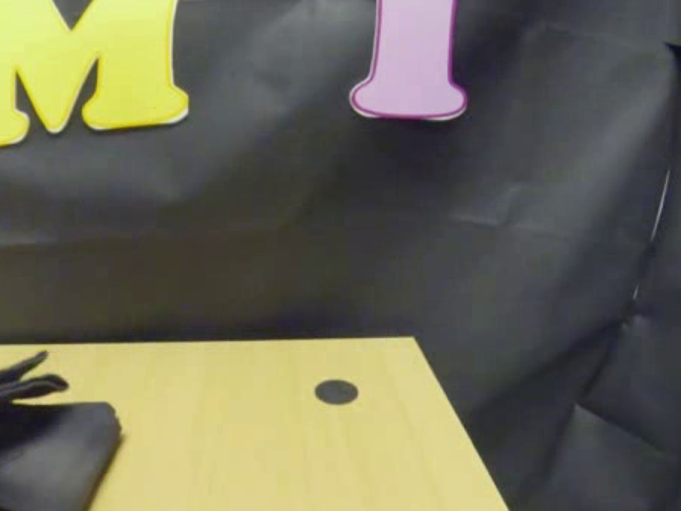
Compute the depth of the spot at pixel (290, 26) in camera coordinates. Give it in cm.
59.3

how far behind the spot at pixel (316, 451), depth-wise, is the spot at pixel (611, 317) (cm)?
27.5

How far into the scene is the spot at pixel (129, 442), counting from the camera (cm)?
47.9

What is the depth value of the spot at pixel (602, 294) (cm)?
74.6

What's the camera's distance to the spot at pixel (197, 106) (cm)?
61.6

please estimate depth for the spot at pixel (396, 40)
Give it in cm.
60.0

